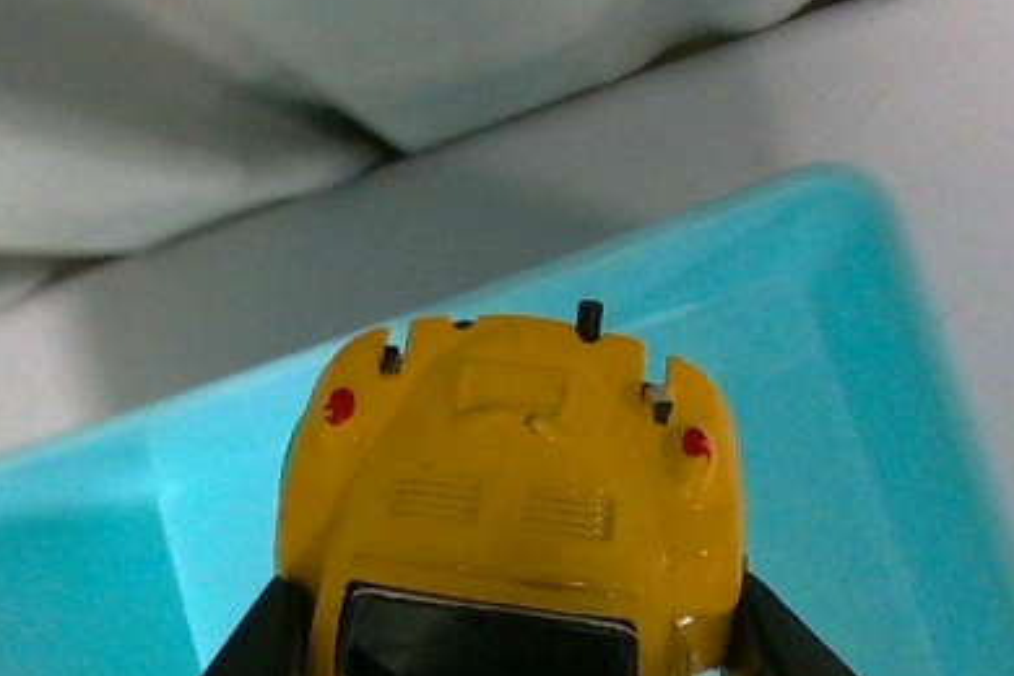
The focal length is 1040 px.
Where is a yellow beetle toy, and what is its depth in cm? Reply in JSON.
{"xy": [500, 640], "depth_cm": 8.4}
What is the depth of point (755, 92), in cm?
30.0
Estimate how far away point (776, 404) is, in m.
0.295
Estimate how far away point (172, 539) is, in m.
0.353
